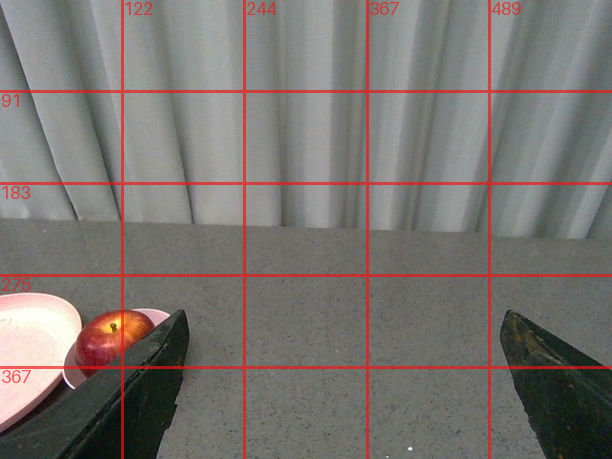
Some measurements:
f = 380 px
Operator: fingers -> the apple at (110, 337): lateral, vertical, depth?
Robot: Left: 20.5 cm, then down: 20.9 cm, then forward: 19.9 cm.
